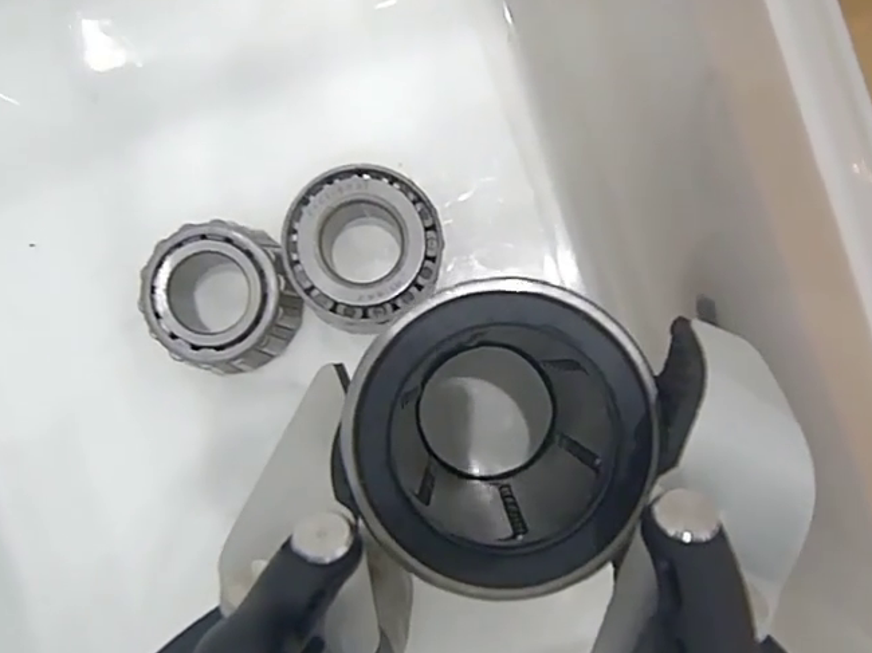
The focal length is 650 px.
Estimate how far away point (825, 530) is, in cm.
10.9
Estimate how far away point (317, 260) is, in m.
0.16
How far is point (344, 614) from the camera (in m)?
0.09
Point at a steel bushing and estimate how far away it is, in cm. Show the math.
Location: (216, 299)
Edges: (187, 226), (247, 370)
Apparent size = √((247 - 187)² + (370 - 226)²) = 156 px
Physical size ≈ 3.8 cm
Depth = focal length × physical size / apparent size = 650 × 3.8 / 156 = 15.8 cm
